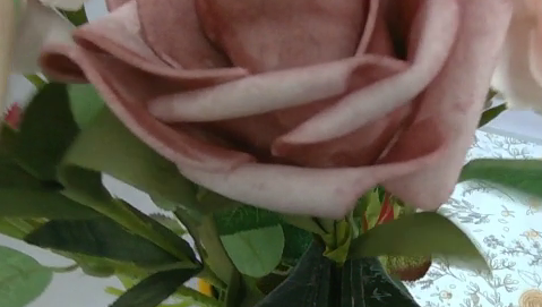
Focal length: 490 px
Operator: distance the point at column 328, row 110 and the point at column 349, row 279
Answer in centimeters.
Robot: 4.1
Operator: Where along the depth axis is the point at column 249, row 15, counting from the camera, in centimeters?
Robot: 8.5
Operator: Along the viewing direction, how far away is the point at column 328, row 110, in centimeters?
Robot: 8.1
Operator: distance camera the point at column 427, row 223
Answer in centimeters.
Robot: 11.2
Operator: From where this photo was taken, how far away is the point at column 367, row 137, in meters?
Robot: 0.083
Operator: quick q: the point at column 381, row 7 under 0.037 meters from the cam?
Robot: No.
